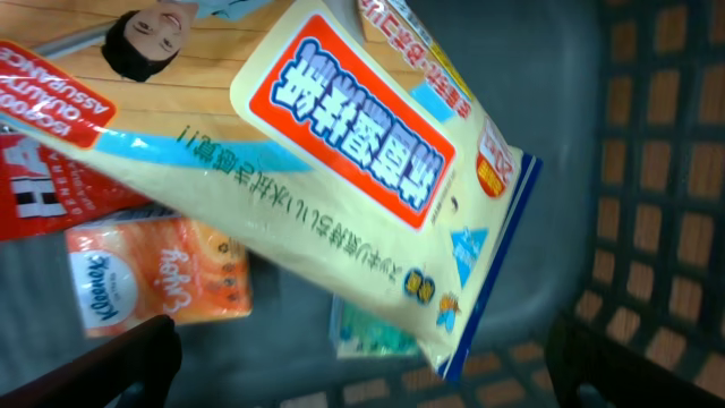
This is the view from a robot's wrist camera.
Is the red bag seen at [57, 194] left of the robot's gripper in this frame? Answer in JSON. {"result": true}
In the picture, do the jaws of the gripper sit to the left or to the right of the packet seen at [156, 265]? Answer in JSON. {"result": "right"}
Does a forward move of 3.9 centimeters take the gripper's fingertips past the packet? Answer in JSON. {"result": false}
If the red bag seen at [57, 194] were slid to the packet, which way would it move in the image, down or up? Answer in JSON. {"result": "down"}
